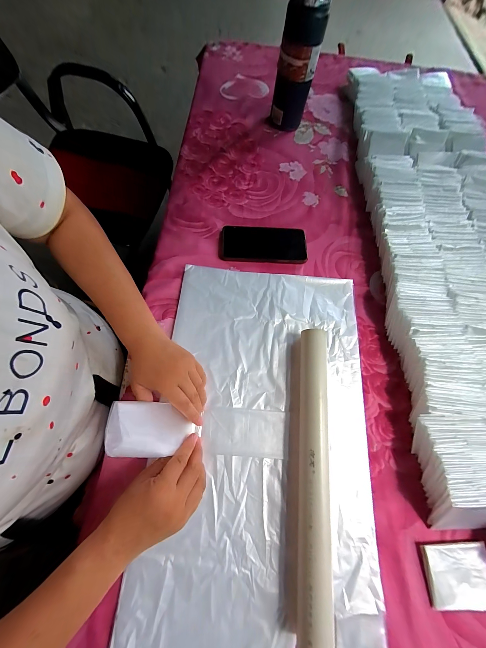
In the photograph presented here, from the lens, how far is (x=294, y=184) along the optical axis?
50.1 centimetres

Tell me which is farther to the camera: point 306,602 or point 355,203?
point 355,203

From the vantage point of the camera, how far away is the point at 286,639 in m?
0.253

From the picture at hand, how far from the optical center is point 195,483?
269 mm

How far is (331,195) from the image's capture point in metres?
0.495

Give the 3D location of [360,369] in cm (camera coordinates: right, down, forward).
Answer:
(19.0, 7.3, 36.6)

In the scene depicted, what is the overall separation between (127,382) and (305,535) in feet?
1.002

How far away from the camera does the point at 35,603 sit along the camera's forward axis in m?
0.207

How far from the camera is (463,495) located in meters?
0.277

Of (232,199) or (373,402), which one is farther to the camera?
(232,199)

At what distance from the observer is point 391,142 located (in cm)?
47.4

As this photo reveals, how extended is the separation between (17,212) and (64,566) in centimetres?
34.8

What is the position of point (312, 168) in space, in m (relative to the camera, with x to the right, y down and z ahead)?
(0.157, -0.351, 0.514)

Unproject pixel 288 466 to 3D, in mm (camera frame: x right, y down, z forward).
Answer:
(63, 197, 315)

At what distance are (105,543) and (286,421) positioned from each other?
24.1cm

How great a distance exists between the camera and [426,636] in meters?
0.263

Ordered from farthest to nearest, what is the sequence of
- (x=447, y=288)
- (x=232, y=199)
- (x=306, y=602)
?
(x=232, y=199) → (x=447, y=288) → (x=306, y=602)

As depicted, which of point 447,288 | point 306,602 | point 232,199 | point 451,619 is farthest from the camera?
point 232,199

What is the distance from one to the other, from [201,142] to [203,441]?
622mm

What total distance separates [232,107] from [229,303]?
51.8 centimetres

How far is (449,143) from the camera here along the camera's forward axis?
479 millimetres

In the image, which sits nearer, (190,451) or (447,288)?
(190,451)

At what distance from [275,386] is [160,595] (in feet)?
0.907
